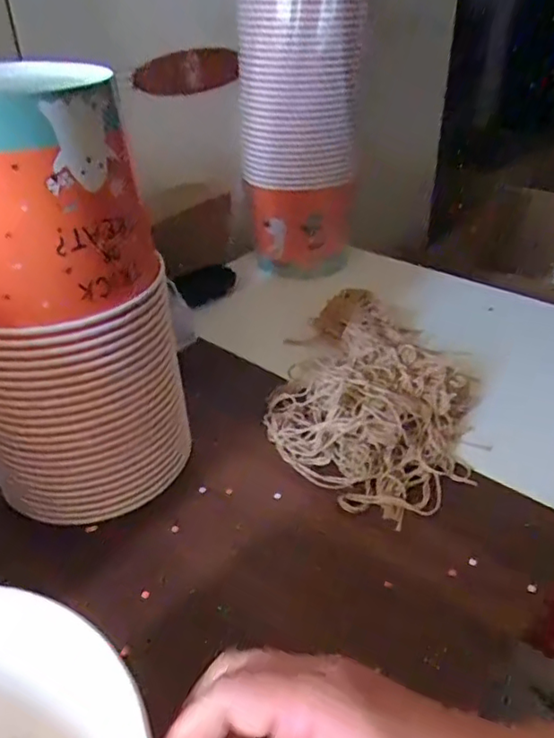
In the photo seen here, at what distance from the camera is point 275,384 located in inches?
24.41

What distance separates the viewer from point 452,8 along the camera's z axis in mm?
343

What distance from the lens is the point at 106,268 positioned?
37.5cm

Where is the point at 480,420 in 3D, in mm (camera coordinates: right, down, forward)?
(310, 79, 892)

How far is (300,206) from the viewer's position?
840 mm

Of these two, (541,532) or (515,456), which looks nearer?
(541,532)

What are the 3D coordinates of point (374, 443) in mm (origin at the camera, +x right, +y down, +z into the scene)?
(81, 63, 488)

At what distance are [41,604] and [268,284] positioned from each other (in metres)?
0.64

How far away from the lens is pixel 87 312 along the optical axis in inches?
14.82

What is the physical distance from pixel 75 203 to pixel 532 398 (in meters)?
0.73

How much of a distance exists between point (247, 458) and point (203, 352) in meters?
0.14

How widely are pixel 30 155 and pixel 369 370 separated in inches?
13.94

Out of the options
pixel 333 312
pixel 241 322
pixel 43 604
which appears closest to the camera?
pixel 43 604

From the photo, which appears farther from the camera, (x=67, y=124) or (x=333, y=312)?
(x=333, y=312)

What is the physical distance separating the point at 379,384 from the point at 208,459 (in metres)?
0.17

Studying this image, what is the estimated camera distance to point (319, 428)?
1.671ft

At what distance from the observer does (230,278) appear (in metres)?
0.83

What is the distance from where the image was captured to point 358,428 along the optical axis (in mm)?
491

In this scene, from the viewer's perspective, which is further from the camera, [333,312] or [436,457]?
[333,312]

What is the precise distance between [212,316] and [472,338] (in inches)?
15.23

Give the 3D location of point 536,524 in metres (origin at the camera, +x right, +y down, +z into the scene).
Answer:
(0.207, 0.124, 0.465)

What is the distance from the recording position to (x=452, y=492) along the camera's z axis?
486mm

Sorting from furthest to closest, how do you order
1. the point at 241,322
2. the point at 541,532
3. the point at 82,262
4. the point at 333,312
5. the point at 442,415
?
1. the point at 241,322
2. the point at 333,312
3. the point at 442,415
4. the point at 541,532
5. the point at 82,262
